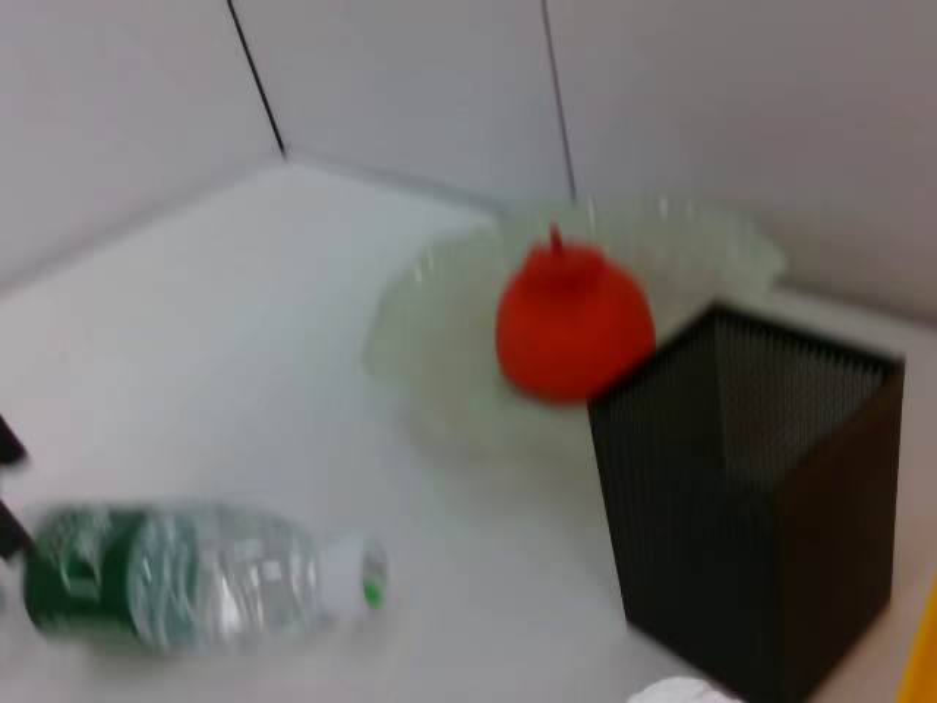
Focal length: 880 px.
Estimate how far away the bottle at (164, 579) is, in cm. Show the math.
Actual span: about 15.7 cm
Endpoints: (22, 579), (385, 579)
Span in pixels = 385 - 22 = 363 px
Distance = focal length * actual span / span in pixels = 880 * 15.7 / 363 = 38.1 cm
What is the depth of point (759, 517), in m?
0.255
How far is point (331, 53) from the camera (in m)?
0.751
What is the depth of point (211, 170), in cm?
87.2
